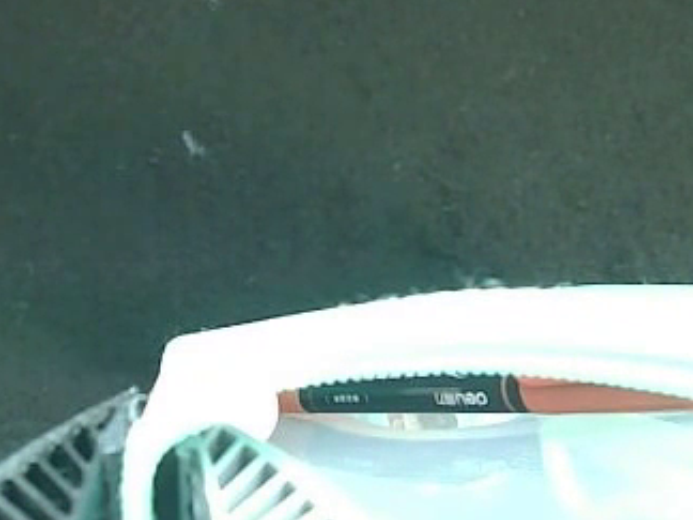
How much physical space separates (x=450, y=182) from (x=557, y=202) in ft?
0.09

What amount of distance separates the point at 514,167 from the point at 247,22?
81mm

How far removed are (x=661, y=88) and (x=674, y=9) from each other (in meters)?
0.02

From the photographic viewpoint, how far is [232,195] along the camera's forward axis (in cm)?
25.7

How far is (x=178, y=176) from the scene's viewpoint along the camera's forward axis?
257mm

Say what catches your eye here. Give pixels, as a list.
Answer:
- black-and-red pen [490,394]

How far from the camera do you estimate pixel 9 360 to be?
9.72 inches

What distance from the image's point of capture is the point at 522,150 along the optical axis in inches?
10.34

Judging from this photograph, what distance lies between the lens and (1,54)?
0.839ft

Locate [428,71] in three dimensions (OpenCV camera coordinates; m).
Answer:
(0.022, -0.050, 0.264)

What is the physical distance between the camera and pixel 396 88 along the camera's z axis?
263 millimetres

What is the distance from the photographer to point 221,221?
0.838 ft

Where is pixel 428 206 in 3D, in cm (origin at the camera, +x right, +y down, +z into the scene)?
(2.1, -1.4, 25.9)

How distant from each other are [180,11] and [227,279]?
0.244ft

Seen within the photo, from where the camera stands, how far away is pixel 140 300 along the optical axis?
0.822ft
